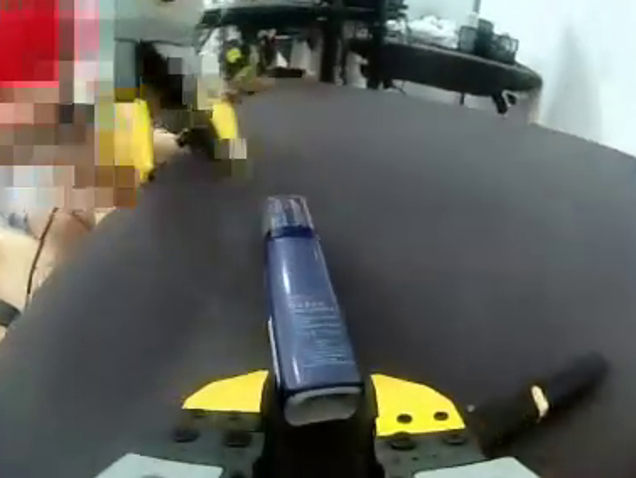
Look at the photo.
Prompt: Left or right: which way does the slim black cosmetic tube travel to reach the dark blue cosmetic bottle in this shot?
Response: Left

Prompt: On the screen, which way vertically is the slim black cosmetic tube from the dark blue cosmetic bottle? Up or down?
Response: Down

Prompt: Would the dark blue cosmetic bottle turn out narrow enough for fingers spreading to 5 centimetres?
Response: Yep

